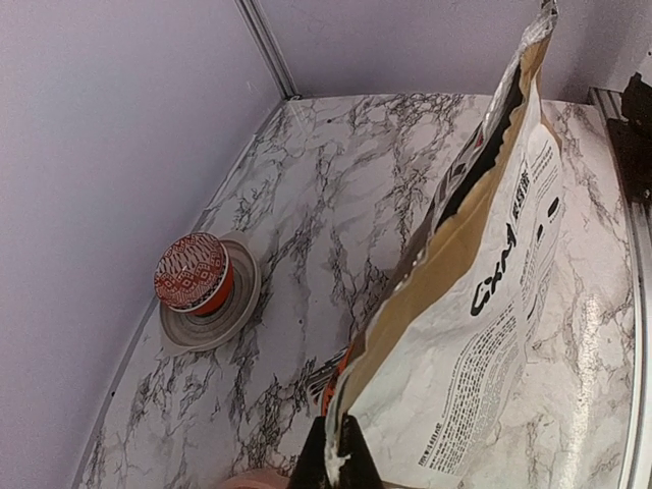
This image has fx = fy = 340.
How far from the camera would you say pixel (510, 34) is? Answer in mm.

Pixel (510, 34) sits about 512 millimetres away.

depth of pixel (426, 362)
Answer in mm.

About 119 millimetres from the camera.

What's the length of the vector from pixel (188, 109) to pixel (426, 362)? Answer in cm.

Best guess: 64.8 centimetres.

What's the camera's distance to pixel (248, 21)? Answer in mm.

I'd say 664 millimetres.

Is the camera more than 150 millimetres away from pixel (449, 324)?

No.

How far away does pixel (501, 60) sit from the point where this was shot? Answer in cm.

It's 56.6 centimetres away.

